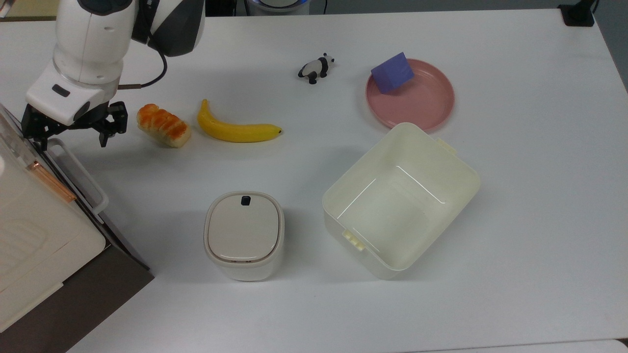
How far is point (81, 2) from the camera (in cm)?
49.8
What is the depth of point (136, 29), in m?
0.610
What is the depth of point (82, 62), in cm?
55.5
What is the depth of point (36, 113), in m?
0.649
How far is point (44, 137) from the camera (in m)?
0.701
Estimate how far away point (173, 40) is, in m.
0.620
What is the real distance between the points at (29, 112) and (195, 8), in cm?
29.6
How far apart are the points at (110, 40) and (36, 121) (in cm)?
22.6
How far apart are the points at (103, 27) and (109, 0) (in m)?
0.032
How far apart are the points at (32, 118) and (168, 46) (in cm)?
23.3
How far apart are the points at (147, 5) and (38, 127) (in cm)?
28.1
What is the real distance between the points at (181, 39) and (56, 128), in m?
0.254
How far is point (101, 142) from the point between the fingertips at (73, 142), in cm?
4.4
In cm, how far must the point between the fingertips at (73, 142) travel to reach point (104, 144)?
4.8
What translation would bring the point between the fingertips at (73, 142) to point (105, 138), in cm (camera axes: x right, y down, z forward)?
5.3, -0.8, 0.5
